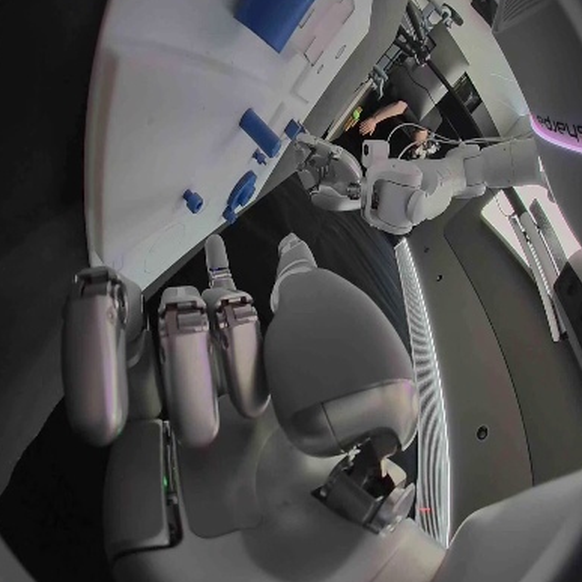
### Estimate the distance from the camera to the spot at (224, 217).
A. 14.7 centimetres B. 10.1 centimetres C. 21.6 centimetres D. 31.7 centimetres
D.

### Need the farther of the spot at (121, 229) and the spot at (149, 92) from the camera.
A. the spot at (121, 229) B. the spot at (149, 92)
A.

### Okay, the spot at (160, 128) versus the spot at (179, 164): which one's closer to the camera?
A. the spot at (160, 128) B. the spot at (179, 164)
A.

### Depth comparison between the spot at (187, 128) and the spot at (257, 63): which is farther?
A. the spot at (257, 63) B. the spot at (187, 128)
A.

### dist the spot at (257, 63) to the spot at (149, 92)?
A. 10.6 centimetres B. 22.3 centimetres
A.

